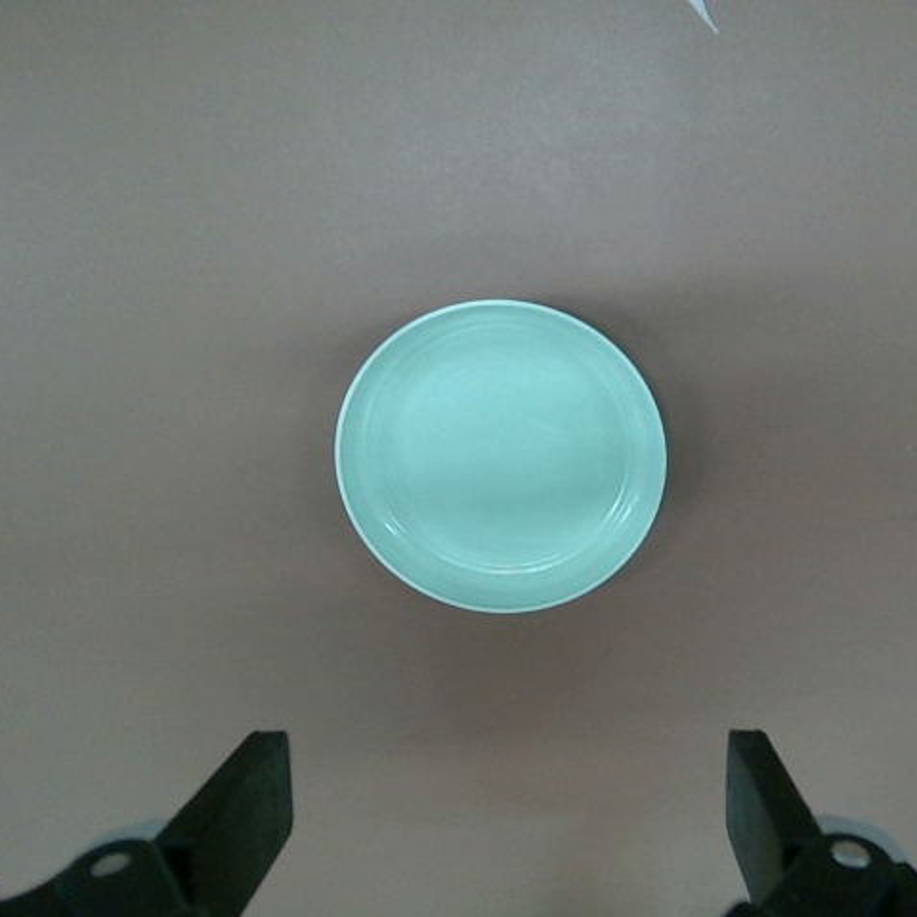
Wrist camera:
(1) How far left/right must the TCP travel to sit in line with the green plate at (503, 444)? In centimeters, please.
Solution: Left 2.4 centimeters.
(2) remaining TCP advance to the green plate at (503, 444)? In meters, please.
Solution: 0.300 meters.
